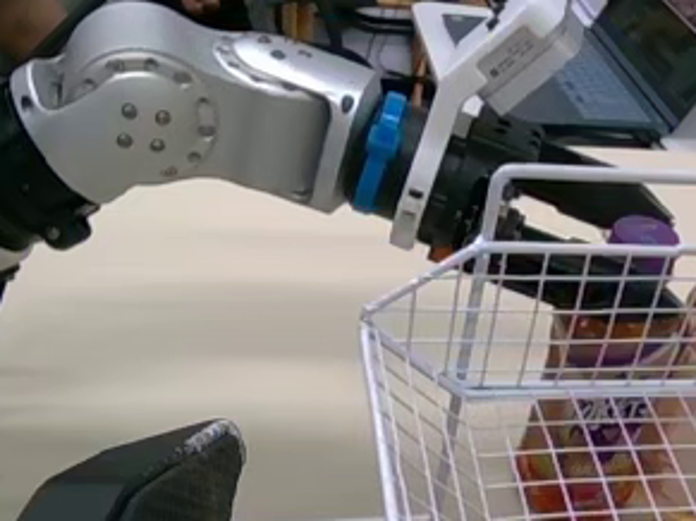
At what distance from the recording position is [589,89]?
3.920ft

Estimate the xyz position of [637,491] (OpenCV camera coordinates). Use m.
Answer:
(0.136, 0.109, 0.423)

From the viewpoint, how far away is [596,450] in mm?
390

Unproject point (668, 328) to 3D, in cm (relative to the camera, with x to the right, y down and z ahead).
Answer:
(13.3, 2.8, 37.6)

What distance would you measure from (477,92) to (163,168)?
118 mm

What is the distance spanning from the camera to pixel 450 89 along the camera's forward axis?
349 mm

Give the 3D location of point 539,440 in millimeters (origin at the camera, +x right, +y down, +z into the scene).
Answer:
(88, 84, 423)

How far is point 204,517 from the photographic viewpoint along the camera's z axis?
91mm

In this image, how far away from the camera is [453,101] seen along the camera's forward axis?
1.141ft

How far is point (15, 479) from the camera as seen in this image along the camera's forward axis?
1.549 ft

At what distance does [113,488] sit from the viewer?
7.6 cm

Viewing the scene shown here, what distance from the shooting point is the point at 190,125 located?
0.352 metres

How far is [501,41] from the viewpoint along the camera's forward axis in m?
0.342

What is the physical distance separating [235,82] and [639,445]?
22.5cm
